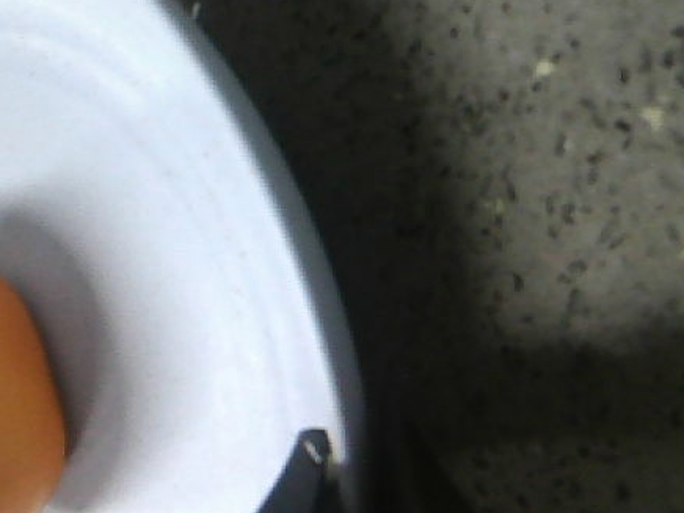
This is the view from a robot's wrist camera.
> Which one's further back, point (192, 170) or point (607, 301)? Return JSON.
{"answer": "point (192, 170)"}
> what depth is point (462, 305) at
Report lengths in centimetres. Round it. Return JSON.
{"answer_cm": 12}
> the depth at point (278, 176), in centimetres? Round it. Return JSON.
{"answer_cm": 11}
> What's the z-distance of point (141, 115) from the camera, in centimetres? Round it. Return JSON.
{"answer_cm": 14}
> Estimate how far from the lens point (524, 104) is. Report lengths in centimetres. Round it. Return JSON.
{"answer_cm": 11}
